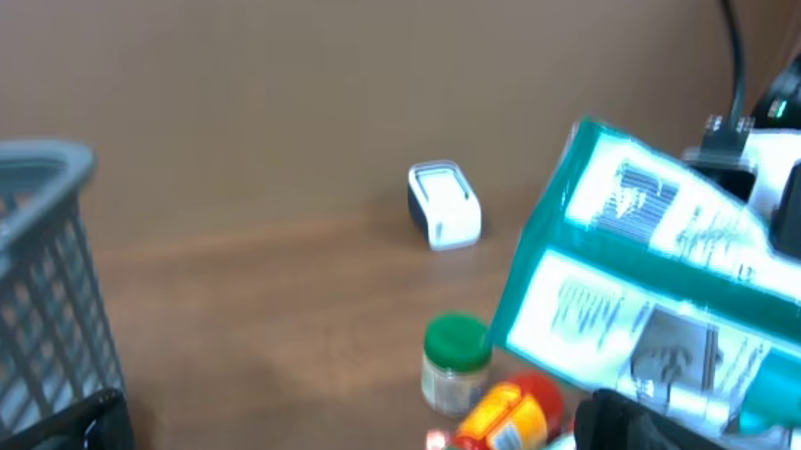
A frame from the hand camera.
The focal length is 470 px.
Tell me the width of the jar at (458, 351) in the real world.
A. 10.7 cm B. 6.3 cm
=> B.
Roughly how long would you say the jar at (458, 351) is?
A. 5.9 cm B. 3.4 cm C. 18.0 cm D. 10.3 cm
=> D.
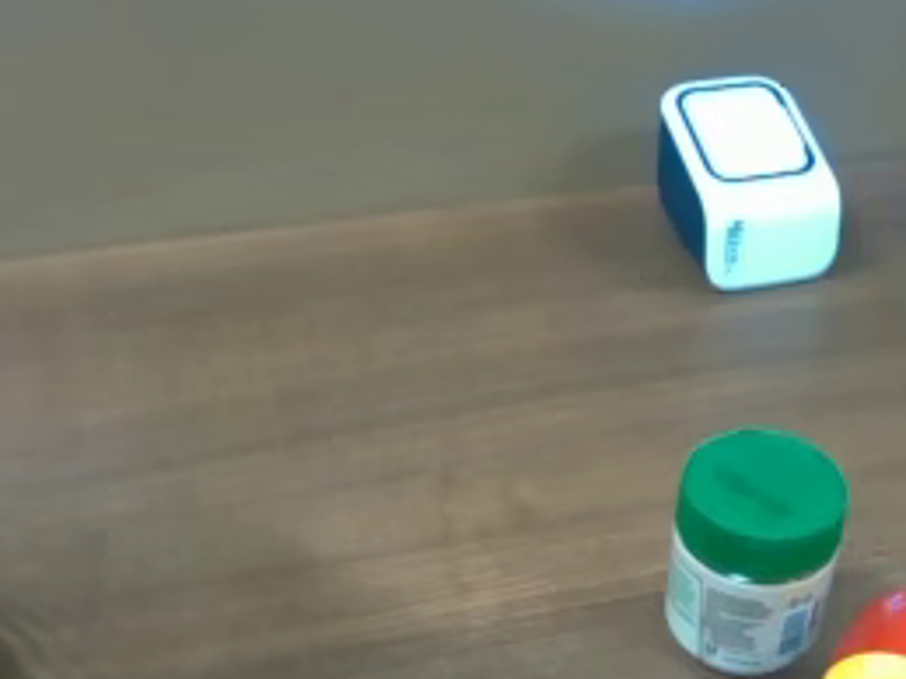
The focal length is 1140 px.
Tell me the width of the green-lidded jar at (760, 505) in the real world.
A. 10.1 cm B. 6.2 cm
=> B.
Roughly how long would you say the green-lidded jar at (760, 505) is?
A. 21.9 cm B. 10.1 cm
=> B.
